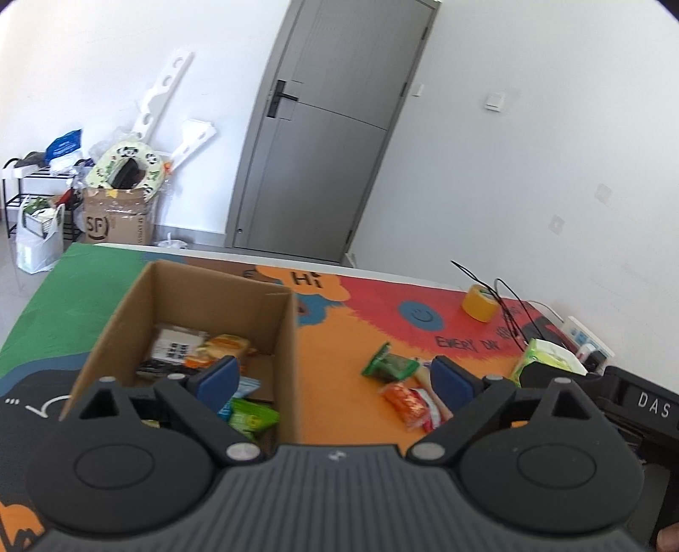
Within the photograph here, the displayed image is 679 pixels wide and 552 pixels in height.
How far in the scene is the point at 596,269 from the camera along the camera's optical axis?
2.232 feet

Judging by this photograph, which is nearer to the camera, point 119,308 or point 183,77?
point 119,308

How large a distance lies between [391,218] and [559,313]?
1148mm

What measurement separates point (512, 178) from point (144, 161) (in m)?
1.619

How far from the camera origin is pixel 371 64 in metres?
1.571

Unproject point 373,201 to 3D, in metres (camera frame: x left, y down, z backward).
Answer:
(-0.245, -0.538, -2.003)

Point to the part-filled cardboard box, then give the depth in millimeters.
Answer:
(271, 314), 329 millimeters

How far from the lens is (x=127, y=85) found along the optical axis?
1218 millimetres

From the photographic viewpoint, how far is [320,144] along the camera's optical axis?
1.794 m

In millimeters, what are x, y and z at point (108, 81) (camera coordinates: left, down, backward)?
(1292, -1152, -1150)

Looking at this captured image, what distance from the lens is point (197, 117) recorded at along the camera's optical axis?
4.858 feet

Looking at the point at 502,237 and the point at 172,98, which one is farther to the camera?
the point at 172,98

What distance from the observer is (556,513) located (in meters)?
0.035

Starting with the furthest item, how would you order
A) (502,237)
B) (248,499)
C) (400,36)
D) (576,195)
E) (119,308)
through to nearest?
(400,36) → (502,237) → (576,195) → (119,308) → (248,499)

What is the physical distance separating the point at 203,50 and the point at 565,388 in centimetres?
194.3

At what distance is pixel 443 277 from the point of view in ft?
4.350

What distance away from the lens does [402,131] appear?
1.734 meters

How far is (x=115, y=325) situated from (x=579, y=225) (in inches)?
42.47
